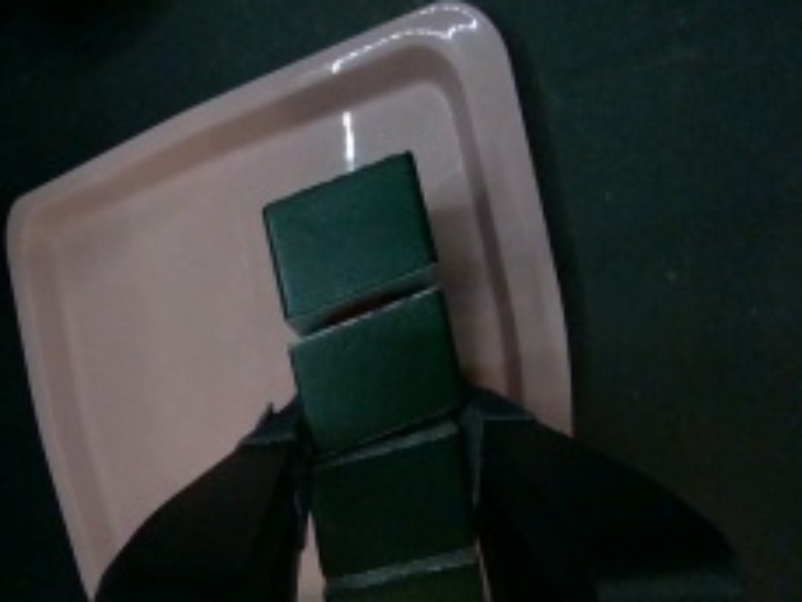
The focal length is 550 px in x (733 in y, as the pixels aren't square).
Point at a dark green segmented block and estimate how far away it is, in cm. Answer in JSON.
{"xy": [355, 239], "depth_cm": 12.0}
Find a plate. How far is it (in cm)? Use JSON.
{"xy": [155, 337], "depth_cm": 19.9}
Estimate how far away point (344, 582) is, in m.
0.123
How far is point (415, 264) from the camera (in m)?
0.119
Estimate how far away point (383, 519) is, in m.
0.122
